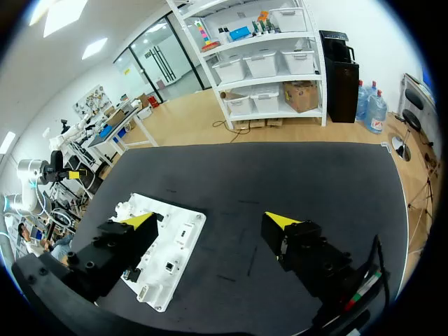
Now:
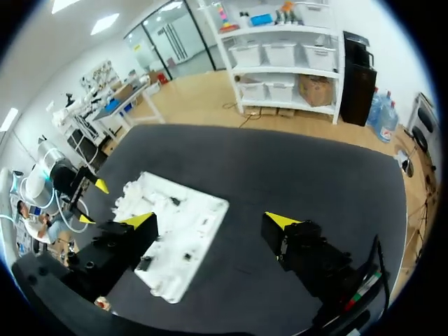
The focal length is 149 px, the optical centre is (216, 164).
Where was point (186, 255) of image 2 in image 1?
[168, 265]
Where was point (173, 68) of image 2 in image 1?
[163, 91]
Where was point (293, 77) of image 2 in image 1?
[277, 86]
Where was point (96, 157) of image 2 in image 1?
[93, 183]
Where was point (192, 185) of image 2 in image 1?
[174, 201]
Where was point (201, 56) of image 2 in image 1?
[189, 76]
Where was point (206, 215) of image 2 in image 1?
[186, 228]
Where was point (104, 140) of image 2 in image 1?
[101, 166]
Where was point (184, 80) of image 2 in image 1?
[174, 101]
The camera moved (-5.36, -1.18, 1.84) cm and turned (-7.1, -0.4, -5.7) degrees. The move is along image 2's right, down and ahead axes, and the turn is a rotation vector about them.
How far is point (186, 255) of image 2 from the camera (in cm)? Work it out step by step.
Same point in image 1: (168, 265)
Lens distortion: too large to triangulate
Depth by eye ~ 24.6 cm
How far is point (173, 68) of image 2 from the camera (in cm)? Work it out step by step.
Same point in image 1: (163, 91)
Lens distortion: too large to triangulate
Depth by eye ~ 302.2 cm
